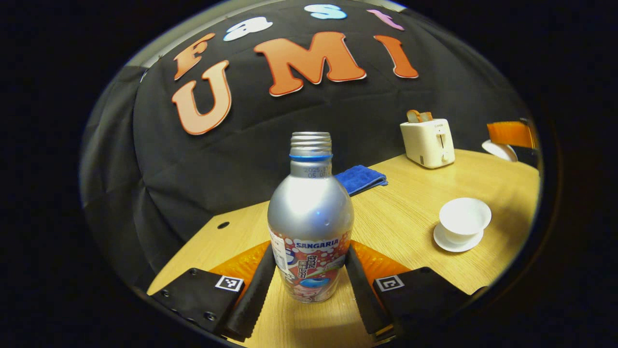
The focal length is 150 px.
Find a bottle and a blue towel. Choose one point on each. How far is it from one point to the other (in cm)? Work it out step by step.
Bottle: pixel (310, 206), depth: about 8.5 cm
Blue towel: pixel (359, 178), depth: about 46.8 cm
Offset across the image: about 16.1 cm
Depth offset = 46.8 - 8.5 = 38.3 cm
Straight-line distance = sqrt(offset across the image^2 + depth offset^2) = sqrt(16.1^2 + 38.3^2) = 41.5 cm
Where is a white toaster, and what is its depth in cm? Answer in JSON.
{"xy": [428, 139], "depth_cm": 35.0}
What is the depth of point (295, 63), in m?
0.396
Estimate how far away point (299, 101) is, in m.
0.461
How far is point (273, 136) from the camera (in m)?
0.502
